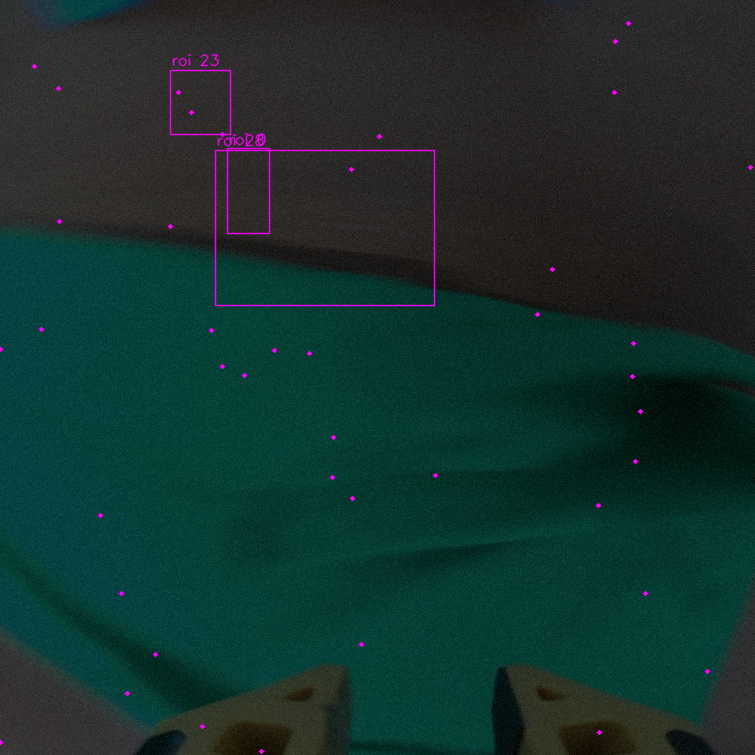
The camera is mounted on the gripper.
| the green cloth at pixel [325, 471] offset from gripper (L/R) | 38 mm left |
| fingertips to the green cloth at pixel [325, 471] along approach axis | 84 mm |
